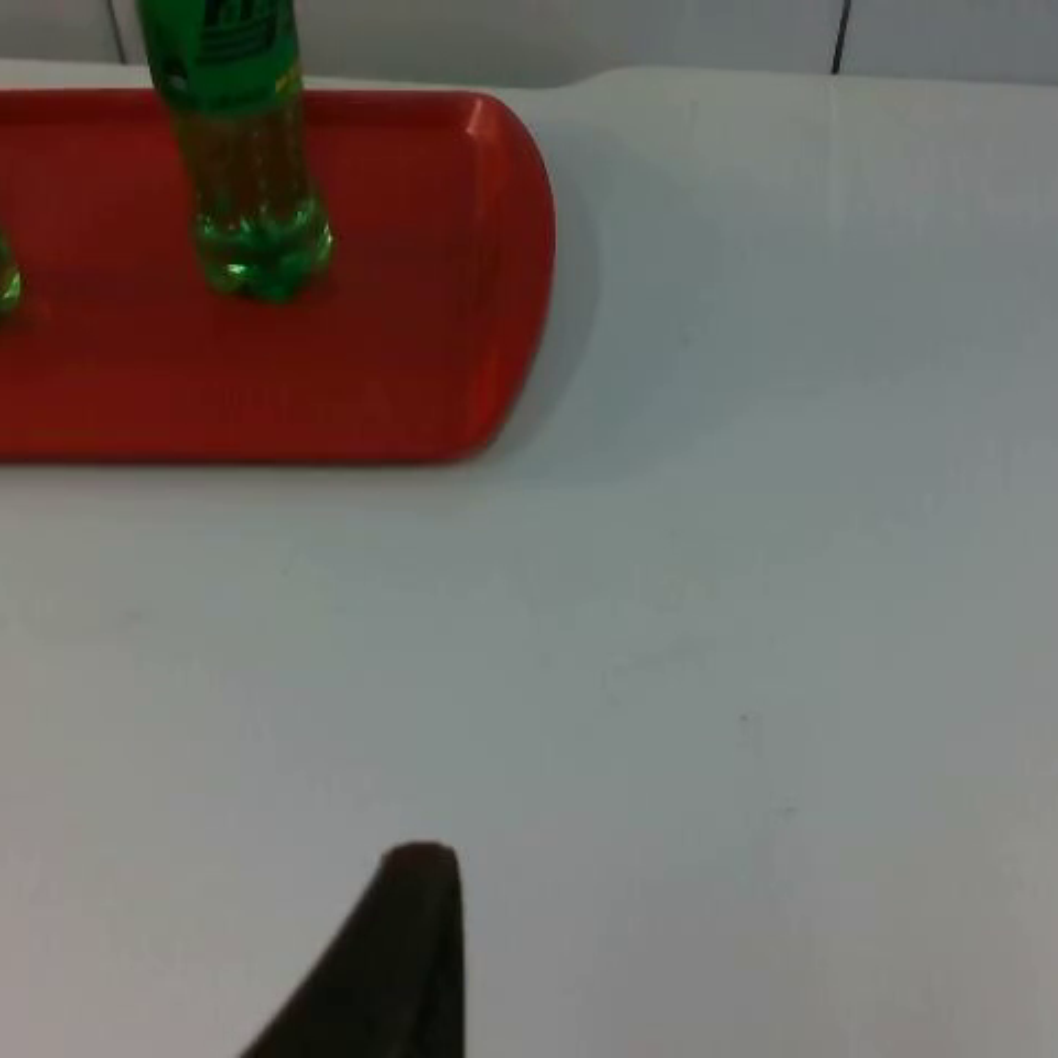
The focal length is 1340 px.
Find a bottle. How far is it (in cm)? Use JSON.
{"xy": [225, 67], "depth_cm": 51.7}
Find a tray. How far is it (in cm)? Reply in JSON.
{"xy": [397, 362], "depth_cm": 58.0}
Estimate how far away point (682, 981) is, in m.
0.403
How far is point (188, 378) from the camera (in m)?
0.573
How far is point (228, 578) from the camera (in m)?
0.506
